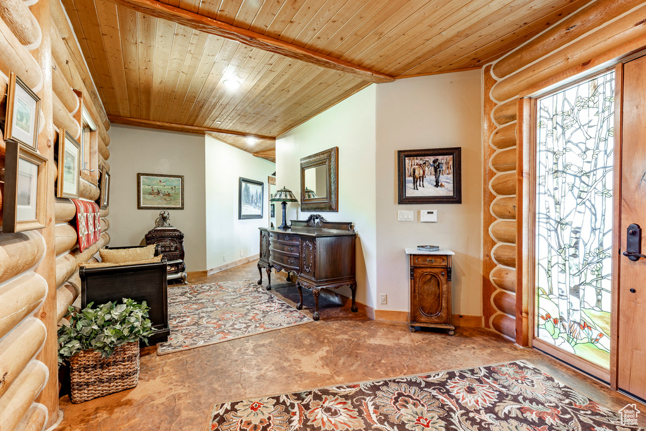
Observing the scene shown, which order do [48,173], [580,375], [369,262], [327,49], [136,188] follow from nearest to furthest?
[48,173], [580,375], [327,49], [369,262], [136,188]

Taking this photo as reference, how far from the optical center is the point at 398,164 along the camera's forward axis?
3260mm

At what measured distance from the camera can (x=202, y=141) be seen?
5.57 m

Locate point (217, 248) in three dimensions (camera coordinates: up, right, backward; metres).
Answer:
(-0.67, -2.17, -5.95)

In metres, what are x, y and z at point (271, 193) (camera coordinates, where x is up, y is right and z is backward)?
(0.66, -1.53, -8.64)

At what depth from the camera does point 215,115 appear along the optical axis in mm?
4641

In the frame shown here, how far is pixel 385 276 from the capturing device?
330 cm

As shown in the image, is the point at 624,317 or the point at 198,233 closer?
the point at 624,317

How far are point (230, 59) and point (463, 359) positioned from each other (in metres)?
3.50

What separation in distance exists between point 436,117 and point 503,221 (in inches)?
50.9

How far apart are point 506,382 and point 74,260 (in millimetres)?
3481

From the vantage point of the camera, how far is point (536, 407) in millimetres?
1796

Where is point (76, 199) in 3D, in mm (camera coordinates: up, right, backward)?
(135, -2106, -2471)

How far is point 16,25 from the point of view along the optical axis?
4.40 ft

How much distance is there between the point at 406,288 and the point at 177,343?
7.86ft

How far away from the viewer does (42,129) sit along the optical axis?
1.59 metres

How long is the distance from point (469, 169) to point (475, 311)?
4.96 feet

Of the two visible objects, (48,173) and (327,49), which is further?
(327,49)

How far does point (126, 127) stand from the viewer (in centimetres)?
499

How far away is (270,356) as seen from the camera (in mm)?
2471

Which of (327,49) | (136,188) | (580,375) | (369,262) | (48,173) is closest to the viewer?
(48,173)

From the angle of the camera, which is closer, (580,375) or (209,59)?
(580,375)

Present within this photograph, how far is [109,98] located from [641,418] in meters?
5.89
